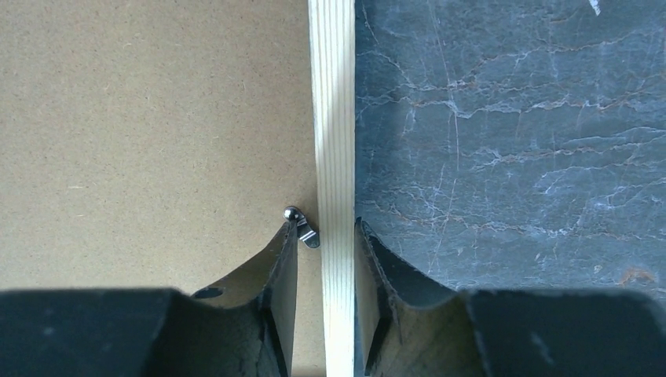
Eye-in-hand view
**Check the distance from my fingertips to the wood strip near (331,145).**
approximately 3.7 centimetres

**How far away from the viewer does the small metal clip near (309,235) sit?**
approximately 15.4 centimetres

**lateral offset of the small metal clip near (309,235) from the gripper fingers?**
left 0.8 centimetres

